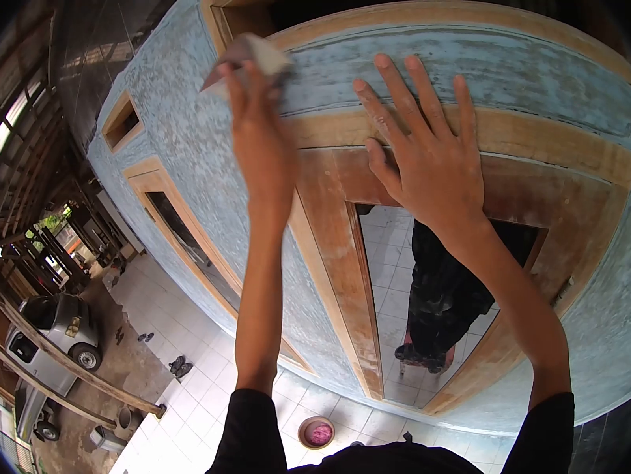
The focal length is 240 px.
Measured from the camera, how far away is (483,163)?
0.594ft

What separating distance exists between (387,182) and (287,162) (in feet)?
0.330

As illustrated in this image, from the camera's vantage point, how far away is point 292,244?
43.2 cm

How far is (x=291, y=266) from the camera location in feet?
1.617

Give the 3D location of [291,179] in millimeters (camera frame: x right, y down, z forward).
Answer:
(-24, -58, 242)

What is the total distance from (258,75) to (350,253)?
0.276 meters

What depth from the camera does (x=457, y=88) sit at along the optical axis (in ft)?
0.465

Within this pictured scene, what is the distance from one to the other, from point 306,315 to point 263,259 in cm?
44.0

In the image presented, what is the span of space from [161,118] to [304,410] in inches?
86.68

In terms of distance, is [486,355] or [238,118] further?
[486,355]

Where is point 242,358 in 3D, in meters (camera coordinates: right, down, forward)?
(-0.103, 0.171, 0.300)

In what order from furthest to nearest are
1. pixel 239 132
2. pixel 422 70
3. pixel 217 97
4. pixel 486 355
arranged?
pixel 486 355 → pixel 217 97 → pixel 239 132 → pixel 422 70

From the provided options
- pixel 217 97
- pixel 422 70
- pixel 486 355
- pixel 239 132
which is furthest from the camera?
pixel 486 355

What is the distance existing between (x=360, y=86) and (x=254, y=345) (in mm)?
324

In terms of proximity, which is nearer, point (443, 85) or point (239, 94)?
point (443, 85)

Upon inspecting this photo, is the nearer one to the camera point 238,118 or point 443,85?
point 443,85

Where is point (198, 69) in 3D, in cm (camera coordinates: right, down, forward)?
(-15.9, -23.1, 24.4)

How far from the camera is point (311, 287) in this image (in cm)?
51.7

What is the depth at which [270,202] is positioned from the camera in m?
0.240

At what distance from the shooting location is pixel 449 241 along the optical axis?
0.681 ft

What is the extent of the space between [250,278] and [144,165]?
0.559 m

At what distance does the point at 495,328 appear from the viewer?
1.031 ft

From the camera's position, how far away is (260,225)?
253 millimetres
